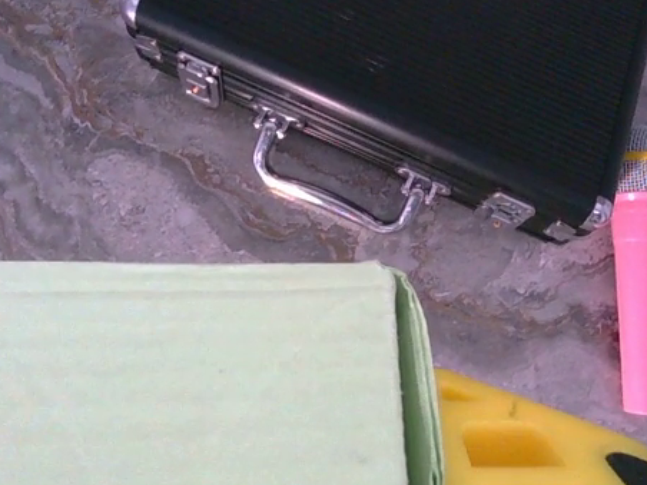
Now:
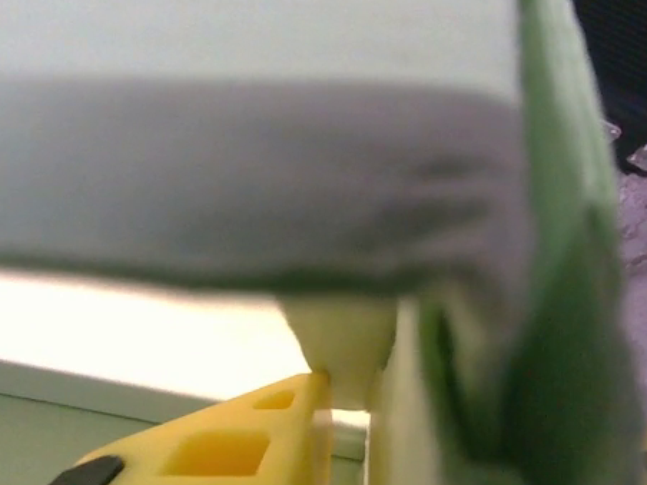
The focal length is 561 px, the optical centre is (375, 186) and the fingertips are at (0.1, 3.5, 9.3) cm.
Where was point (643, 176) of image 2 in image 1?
[558, 244]
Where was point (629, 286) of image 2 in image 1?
[551, 346]
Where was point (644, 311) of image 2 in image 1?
[565, 367]
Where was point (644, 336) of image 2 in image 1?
[567, 392]
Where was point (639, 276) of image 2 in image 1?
[559, 336]
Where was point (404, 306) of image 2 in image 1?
out of view
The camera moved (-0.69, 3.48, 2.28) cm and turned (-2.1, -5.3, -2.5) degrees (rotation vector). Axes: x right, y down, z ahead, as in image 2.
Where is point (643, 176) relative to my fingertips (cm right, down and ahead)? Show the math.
In image 1: (558, 244)
Lens distortion: small
Without the rotation = (558, 244) rotated by (2.1, 5.3, 2.5) degrees = (614, 234)
Parallax in y = 234 - 176 = 58 px
Pixels from centre = 234 - 186 = 48 px
Depth = (focal length × move down - pixels from centre × move ahead) / parallax = (561 × 3.48 - 48 × 2.28) / 58 = (1952.28 - 109.44) / 58 = 1842.84 / 58 = 31.8 cm
Right of the camera ≈ 15.3 cm
Down from the camera ≈ -0.6 cm
From the fingertips = (right, down, depth) - fingertips = (15.3, -0.6, 31.8) - (0.1, 3.5, 9.3) = (15.2, -4.1, 22.5) cm
Between the fingers? no
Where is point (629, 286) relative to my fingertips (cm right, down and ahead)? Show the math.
In image 1: (551, 346)
Lens distortion: small
Without the rotation = (551, 346) rotated by (2.1, 5.3, 2.5) degrees = (601, 338)
Parallax in y = 338 - 286 = 52 px
Pixels from centre = 338 - 186 = 152 px
Depth = (focal length × move down - pixels from centre × move ahead) / parallax = (561 × 3.48 - 152 × 2.28) / 52 = (1952.28 - 346.56) / 52 = 1605.72 / 52 = 30.9 cm
Right of the camera = (x - centre x) × depth / focal length = (629 - 375) × 30.9 / 561 = 14.0 cm
Down from the camera = (y - centre y) × depth / focal length = (286 - 186) × 30.9 / 561 = 5.5 cm
From the fingertips = (right, down, depth) - fingertips = (14.0, 5.5, 30.9) - (0.1, 3.5, 9.3) = (13.9, 2.0, 21.6) cm
Between the fingers? no
